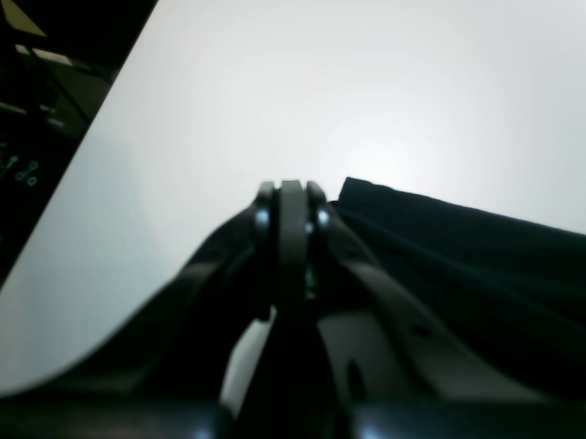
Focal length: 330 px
Calculate the distance from point 188,94 to point 224,195. Give it in m.
Close to 0.10m.
Give the depth of point 21,378 relative to the camera. Give it in m.
Its depth is about 0.22m.
what is distance of point 420,208 to the camera
Give it in m.
0.22m or so.
I'm wondering how far point 21,378 is from point 295,66. Give it in m.
Just about 0.30m.
